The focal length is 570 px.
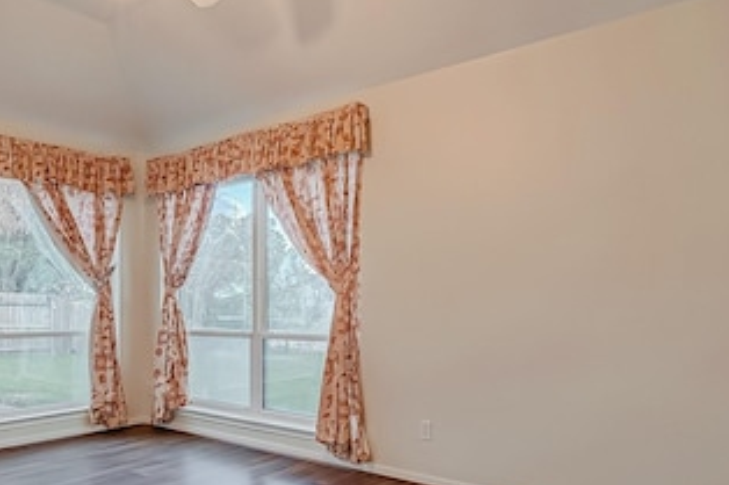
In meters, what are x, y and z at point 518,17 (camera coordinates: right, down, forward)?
(0.83, -1.20, 3.34)

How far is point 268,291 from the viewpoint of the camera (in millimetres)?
4668

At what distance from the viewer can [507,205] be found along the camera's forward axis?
3438mm

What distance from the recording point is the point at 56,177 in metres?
4.65

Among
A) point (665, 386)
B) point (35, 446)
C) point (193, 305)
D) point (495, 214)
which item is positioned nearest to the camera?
point (665, 386)

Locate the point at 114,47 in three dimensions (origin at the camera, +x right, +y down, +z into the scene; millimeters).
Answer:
(-1929, -1459, 4431)

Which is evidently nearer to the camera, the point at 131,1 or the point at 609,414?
the point at 609,414

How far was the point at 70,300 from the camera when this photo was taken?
4.87 meters

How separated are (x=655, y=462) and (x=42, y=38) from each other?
4.72 meters

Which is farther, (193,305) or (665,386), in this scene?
(193,305)

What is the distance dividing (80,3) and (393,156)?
2400mm

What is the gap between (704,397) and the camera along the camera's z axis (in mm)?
2774

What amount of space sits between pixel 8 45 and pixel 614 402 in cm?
453

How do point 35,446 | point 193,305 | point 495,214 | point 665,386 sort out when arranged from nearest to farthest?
point 665,386 → point 495,214 → point 35,446 → point 193,305

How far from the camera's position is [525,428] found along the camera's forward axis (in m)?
3.22

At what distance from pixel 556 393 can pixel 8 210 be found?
14.2 ft

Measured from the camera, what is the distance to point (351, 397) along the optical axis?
3.79 metres

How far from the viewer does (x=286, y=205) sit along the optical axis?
14.2ft

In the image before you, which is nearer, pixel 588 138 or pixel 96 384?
pixel 588 138

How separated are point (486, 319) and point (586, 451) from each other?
0.90 meters

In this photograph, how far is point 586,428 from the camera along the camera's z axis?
305 cm

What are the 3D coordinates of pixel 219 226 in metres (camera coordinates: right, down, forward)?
(-1.30, -0.11, 5.00)

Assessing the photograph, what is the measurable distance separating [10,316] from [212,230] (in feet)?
5.89
